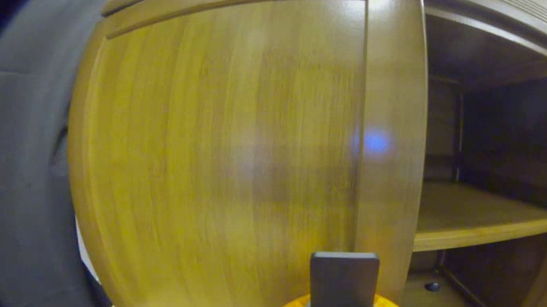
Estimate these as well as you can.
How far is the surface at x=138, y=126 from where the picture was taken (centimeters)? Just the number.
16.3

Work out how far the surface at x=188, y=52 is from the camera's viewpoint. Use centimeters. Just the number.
15.1

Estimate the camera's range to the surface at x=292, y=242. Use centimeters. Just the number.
14.2

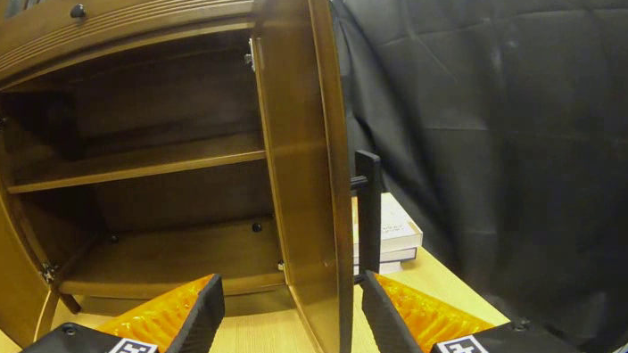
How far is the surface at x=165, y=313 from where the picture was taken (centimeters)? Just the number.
9.7

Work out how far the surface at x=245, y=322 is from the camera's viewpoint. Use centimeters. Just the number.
47.0

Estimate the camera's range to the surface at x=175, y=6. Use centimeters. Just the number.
29.3

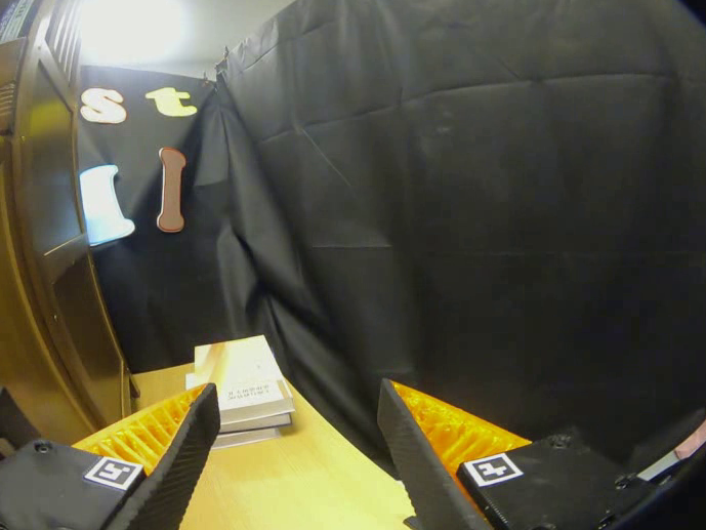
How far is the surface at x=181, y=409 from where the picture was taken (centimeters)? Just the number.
10.9

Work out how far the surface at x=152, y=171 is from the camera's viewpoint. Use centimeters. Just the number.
82.7

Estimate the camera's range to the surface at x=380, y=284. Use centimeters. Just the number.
78.8

